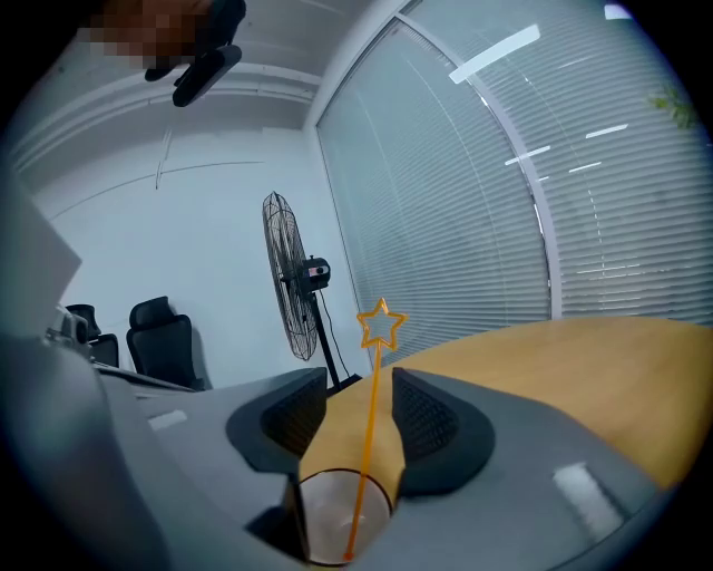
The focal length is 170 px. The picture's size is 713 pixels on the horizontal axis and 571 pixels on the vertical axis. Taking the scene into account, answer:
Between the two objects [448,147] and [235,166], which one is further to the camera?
[235,166]

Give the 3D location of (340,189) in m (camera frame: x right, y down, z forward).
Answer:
(-0.124, -0.709, 1.145)

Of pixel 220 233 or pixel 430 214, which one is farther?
pixel 220 233

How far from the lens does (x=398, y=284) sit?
913 mm

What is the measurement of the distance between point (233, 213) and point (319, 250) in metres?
0.751

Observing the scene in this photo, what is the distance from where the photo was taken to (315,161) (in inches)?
50.98

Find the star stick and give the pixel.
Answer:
[371,424]

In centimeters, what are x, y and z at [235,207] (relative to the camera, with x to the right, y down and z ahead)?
(-94.4, -59.8, 107.8)

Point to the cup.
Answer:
(324, 524)

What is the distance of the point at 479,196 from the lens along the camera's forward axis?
489 millimetres

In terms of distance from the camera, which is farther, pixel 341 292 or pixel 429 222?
pixel 341 292

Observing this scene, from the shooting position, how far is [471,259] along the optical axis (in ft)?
1.872

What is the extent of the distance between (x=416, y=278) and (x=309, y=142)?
5.405 ft

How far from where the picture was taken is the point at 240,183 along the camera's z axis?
43.20 inches

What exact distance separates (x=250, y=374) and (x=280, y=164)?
1.775 metres

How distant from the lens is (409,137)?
62.6 cm

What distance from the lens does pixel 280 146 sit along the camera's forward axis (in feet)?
4.219

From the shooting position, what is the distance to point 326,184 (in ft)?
4.060

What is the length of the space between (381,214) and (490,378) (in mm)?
876
